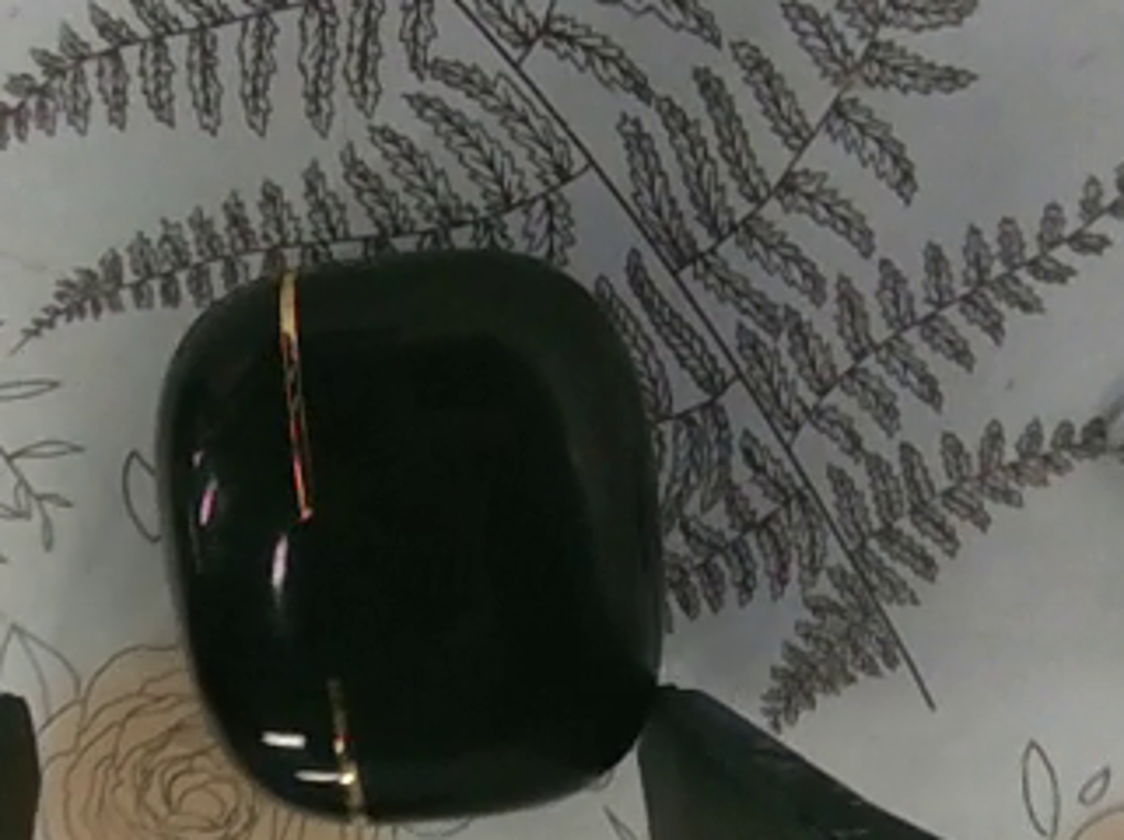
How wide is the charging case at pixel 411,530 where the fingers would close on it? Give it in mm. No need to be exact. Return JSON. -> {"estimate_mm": 44}
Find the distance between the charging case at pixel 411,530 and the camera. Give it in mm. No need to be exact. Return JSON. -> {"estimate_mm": 128}
